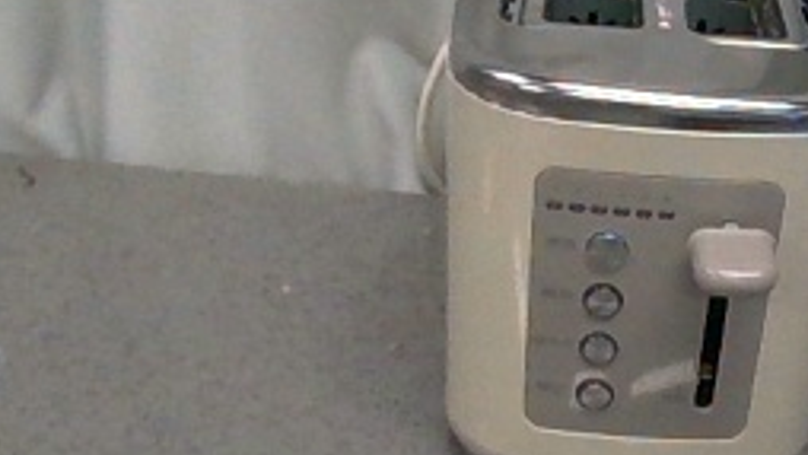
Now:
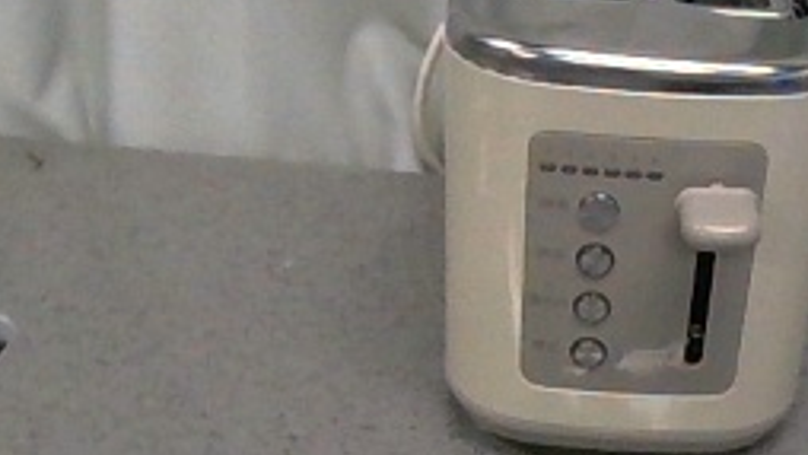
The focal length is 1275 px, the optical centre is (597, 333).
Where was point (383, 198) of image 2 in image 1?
[384, 220]
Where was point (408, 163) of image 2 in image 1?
[410, 184]
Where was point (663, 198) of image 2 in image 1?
[674, 239]
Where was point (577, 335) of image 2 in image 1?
[583, 377]
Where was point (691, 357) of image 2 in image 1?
[702, 400]
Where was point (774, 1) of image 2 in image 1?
[791, 29]
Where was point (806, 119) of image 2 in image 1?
out of view
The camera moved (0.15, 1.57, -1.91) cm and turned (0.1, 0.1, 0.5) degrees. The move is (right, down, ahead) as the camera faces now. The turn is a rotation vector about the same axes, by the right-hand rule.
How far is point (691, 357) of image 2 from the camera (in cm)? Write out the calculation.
Match in image 1: (702, 400)
Lens distortion: small
Without the rotation = (702, 400) rotated by (-0.1, -0.1, -0.5) degrees = (700, 401)
Disparity in y = 401 - 357 = 44 px
Pixels from centre = 401 - 333 = 68 px
Depth = (focal length · move down - pixels from centre · move ahead) / disparity = (1275 · 1.57 - 68 · (-1.91)) / 44 = (2001.75 - (-129.88)) / 44 = 2131.63 / 44 = 48.4 cm
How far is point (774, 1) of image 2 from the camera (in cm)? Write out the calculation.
Match in image 1: (791, 29)
Lens distortion: small
Without the rotation = (791, 29) rotated by (-0.1, -0.1, -0.5) degrees = (786, 30)
Disparity in y = 30 - 1 = 29 px
Pixels from centre = 30 - 333 = -303 px
Depth = (focal length · move down - pixels from centre · move ahead) / disparity = (1275 · 1.57 - (-303) · (-1.91)) / 29 = (2001.75 - 578.73) / 29 = 1423.02 / 29 = 49.1 cm
